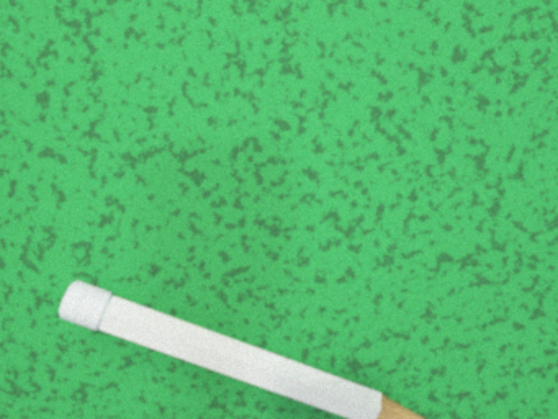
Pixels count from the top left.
- camera depth of the pencil at (x=236, y=359): 15.9 cm.
- greater camera distance (the spot at (x=133, y=416), the spot at (x=445, y=126)): The spot at (x=133, y=416).
- the spot at (x=521, y=179) camera distance: 15.5 cm.
- the spot at (x=450, y=208) depth: 15.7 cm.
- the spot at (x=300, y=239) z-depth: 16.0 cm.
- the spot at (x=481, y=195) distance from viewpoint: 15.6 cm.
- depth of the spot at (x=15, y=383): 17.3 cm.
